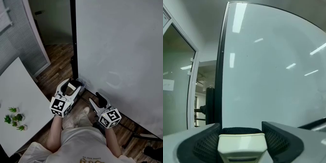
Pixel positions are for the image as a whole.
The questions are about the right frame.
farther target (the whiteboard at 276,71, the spot at pixel 178,58): The spot at pixel 178,58
greater camera distance (the spot at pixel 238,69, the spot at pixel 221,152): The spot at pixel 238,69
d(the whiteboard at 276,71, the spot at pixel 258,34): 158 mm
farther from camera (the spot at pixel 258,34 vs the spot at pixel 290,130): The spot at pixel 258,34
